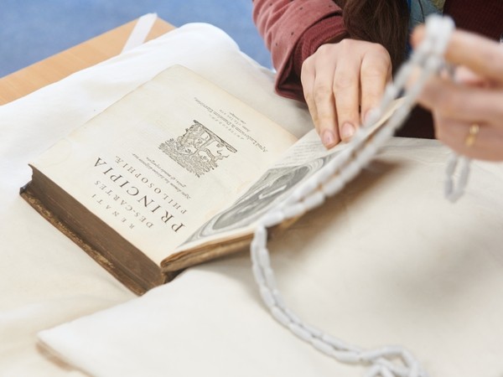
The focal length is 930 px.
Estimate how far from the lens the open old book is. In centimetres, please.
I'd estimate 79.7cm.

